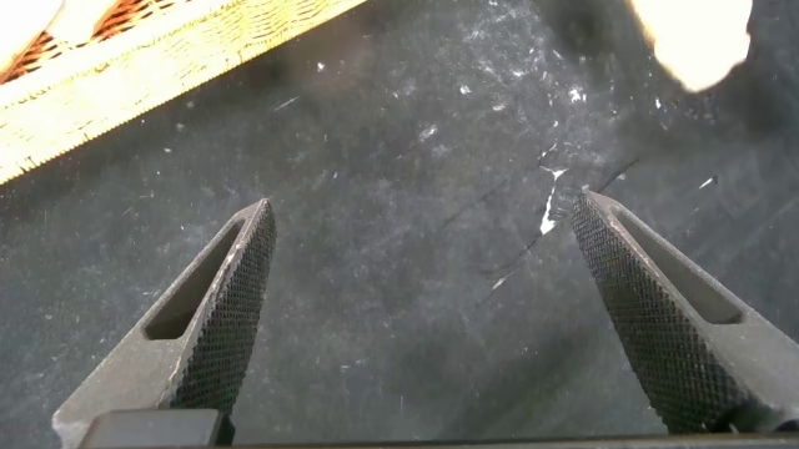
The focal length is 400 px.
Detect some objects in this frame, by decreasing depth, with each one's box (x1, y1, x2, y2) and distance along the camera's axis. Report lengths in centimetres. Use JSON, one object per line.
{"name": "white object", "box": [628, 0, 753, 92], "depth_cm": 35.0}
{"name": "yellow wicker basket", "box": [0, 0, 365, 183], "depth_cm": 20.4}

